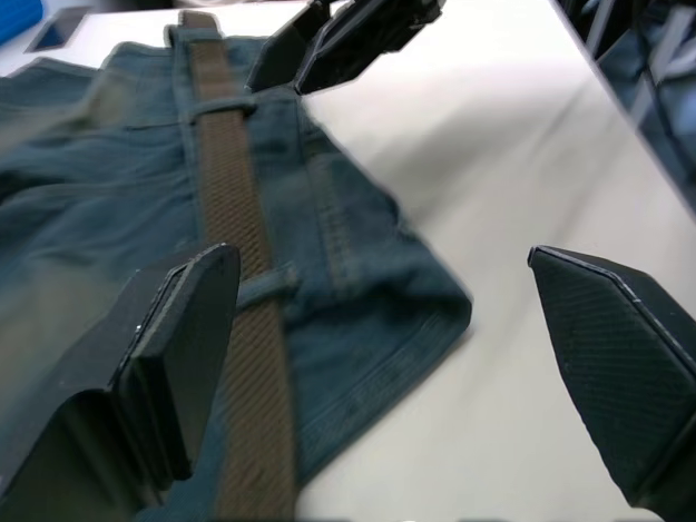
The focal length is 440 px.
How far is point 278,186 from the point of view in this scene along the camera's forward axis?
0.292 m

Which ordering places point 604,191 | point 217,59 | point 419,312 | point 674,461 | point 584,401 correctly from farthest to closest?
point 217,59
point 604,191
point 419,312
point 584,401
point 674,461

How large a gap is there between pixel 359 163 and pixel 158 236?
0.150m

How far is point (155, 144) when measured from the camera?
34.0 centimetres

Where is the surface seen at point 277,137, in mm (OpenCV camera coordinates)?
(-53, -93, 328)

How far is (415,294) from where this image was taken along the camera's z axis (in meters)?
0.221

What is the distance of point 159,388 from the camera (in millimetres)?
60

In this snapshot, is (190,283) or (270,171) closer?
(190,283)

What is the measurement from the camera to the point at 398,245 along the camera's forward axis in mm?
245

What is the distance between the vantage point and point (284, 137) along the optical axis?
0.328m

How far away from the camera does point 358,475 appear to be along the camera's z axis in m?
0.175

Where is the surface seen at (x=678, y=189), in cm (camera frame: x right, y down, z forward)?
(22.1, -4.8, 28.9)

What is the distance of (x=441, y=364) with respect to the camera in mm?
206

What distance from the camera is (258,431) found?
0.179 metres

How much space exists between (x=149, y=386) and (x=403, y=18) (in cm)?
21.1

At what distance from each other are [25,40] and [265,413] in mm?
650

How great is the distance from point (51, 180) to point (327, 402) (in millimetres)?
262

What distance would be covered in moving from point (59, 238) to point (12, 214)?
0.037 metres

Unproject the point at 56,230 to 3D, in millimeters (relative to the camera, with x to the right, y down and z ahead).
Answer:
(-189, -19, 280)

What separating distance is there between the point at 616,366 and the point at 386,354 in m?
0.135

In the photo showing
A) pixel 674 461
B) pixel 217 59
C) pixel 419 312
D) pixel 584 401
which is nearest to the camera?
pixel 674 461

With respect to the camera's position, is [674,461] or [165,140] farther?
[165,140]

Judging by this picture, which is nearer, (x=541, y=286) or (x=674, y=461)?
(x=674, y=461)
